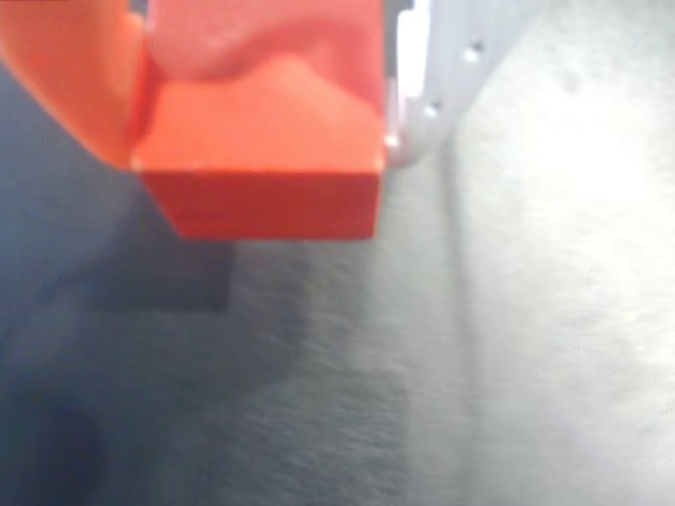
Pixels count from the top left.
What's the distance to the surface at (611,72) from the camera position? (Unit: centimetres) The surface at (611,72) sits about 11.7 cm away.
